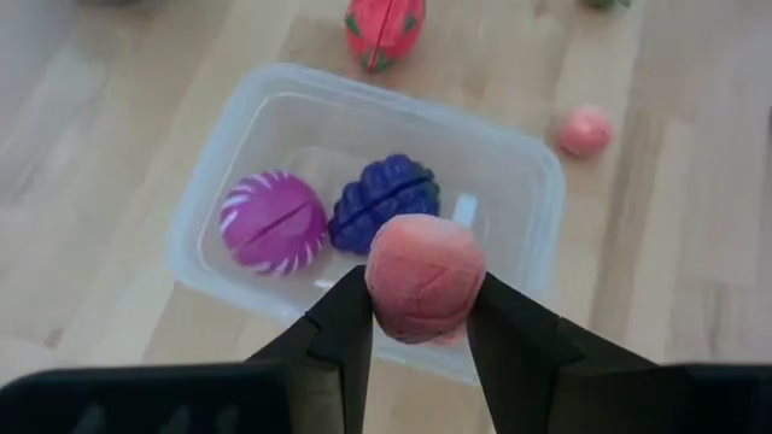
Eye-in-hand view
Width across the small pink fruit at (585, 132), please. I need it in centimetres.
2.9 cm
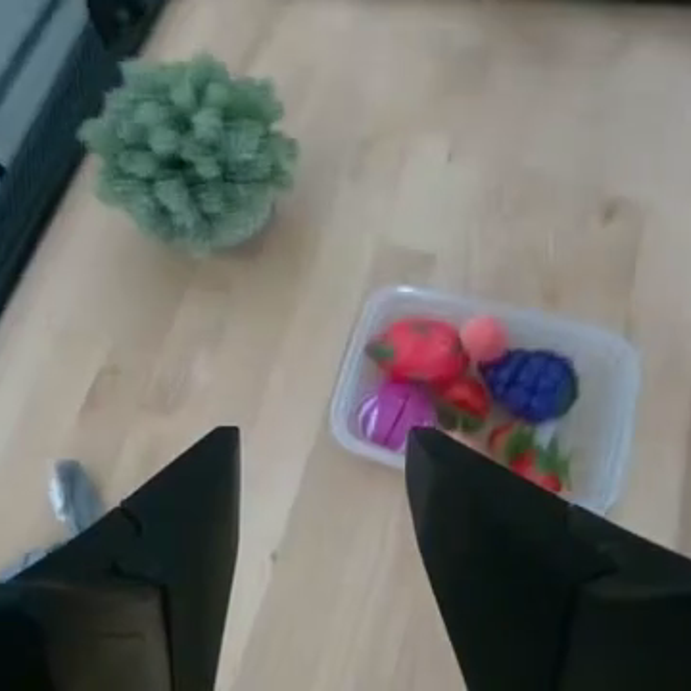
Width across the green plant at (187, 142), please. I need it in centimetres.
13.3 cm
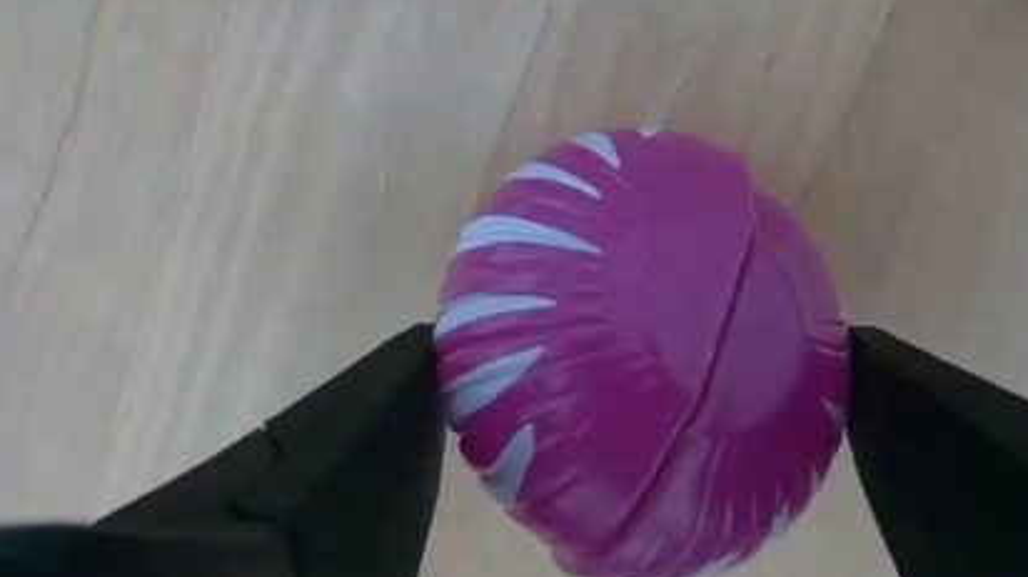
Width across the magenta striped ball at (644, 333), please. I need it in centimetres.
4.8 cm
